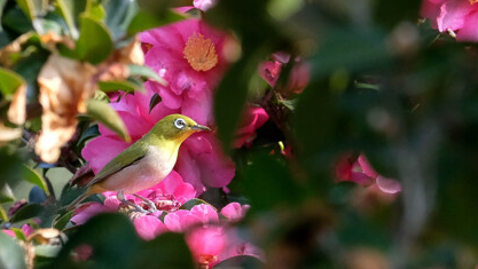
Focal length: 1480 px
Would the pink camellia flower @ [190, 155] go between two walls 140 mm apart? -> yes
